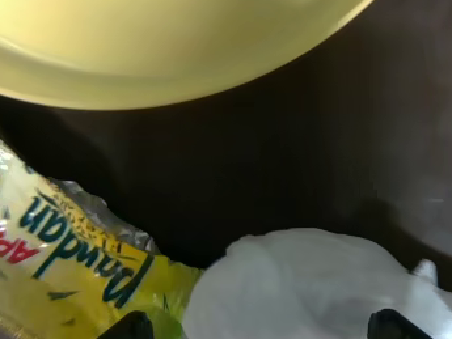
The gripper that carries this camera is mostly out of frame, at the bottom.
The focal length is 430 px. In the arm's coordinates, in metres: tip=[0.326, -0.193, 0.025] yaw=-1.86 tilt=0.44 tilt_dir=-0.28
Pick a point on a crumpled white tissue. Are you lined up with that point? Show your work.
Crumpled white tissue: pixel (308, 300)
Going straight down, the gripper lands at: (252, 324)
Offset right in the picture ~ 0.013 m
Offset up in the picture ~ 0.006 m
Picture right, in the arm's axes = (cos(yaw), sin(yaw)) = (cos(-1.86), sin(-1.86)) = (-0.285, -0.958)
Picture up, in the arm's axes = (-sin(yaw), cos(yaw)) = (0.958, -0.285)
Move = offset right * picture right + offset up * picture up = 0.013 * (-0.285, -0.958) + 0.006 * (0.958, -0.285) = (0.002, -0.014) m
Target = tip + move = (0.326, -0.193) + (0.002, -0.014) = (0.328, -0.207) m
Distance to move = sqrt(0.002**2 + (-0.014)**2) = 0.014 m
Lined up (within 0.02 m)? 0.014 < 0.02, so yes
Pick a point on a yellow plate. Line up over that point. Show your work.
Yellow plate: pixel (125, 12)
Going straight down, the gripper lands at: (252, 324)
Offset right in the picture ~ -0.038 m
Offset up in the picture ~ 0.083 m
Picture right, in the arm's axes = (cos(yaw), sin(yaw)) = (cos(-1.86), sin(-1.86)) = (-0.285, -0.958)
Picture up, in the arm's axes = (-sin(yaw), cos(yaw)) = (0.958, -0.285)
Move = offset right * picture right + offset up * picture up = -0.038 * (-0.285, -0.958) + 0.083 * (0.958, -0.285) = (0.090, 0.013) m
Target = tip + move = (0.326, -0.193) + (0.090, 0.013) = (0.416, -0.180) m
Distance to move = sqrt(0.090**2 + 0.013**2) = 0.091 m
Already lined up (within 0.02 m)? 0.091 >= 0.02, so no
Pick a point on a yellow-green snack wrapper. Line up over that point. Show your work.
Yellow-green snack wrapper: pixel (32, 241)
Going straight down, the gripper lands at: (252, 324)
Offset right in the picture ~ -0.063 m
Offset up in the picture ~ 0.017 m
Picture right, in the arm's axes = (cos(yaw), sin(yaw)) = (cos(-1.86), sin(-1.86)) = (-0.285, -0.958)
Picture up, in the arm's axes = (-sin(yaw), cos(yaw)) = (0.958, -0.285)
Move = offset right * picture right + offset up * picture up = -0.063 * (-0.285, -0.958) + 0.017 * (0.958, -0.285) = (0.034, 0.056) m
Target = tip + move = (0.326, -0.193) + (0.034, 0.056) = (0.360, -0.137) m
Distance to move = sqrt(0.034**2 + 0.056**2) = 0.066 m
Already lined up (within 0.02 m)? 0.066 >= 0.02, so no
